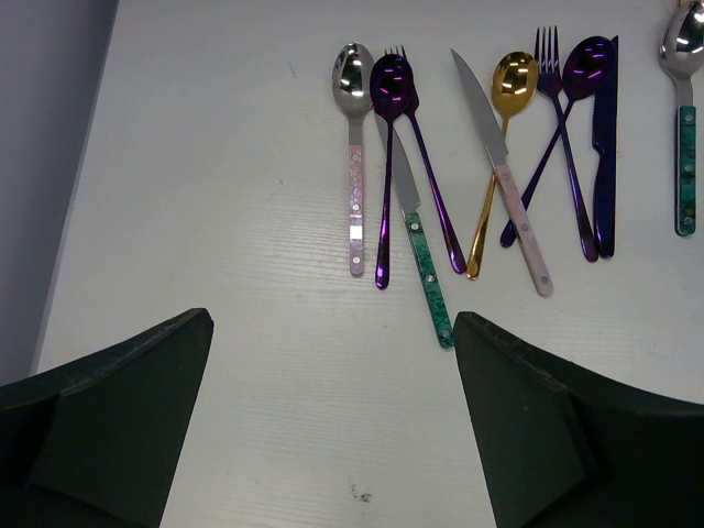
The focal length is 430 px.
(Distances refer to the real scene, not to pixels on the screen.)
[request] The point at 361,209 from the point at 377,507, distance? Round it.
[reply] It comes to 24 centimeters.
[request] Quick one: depth of the point at 56,132? Round it.
[reply] Maybe 42 centimeters.
[request] Depth reading at the point at 688,67? Round it.
[reply] Close to 37 centimeters.
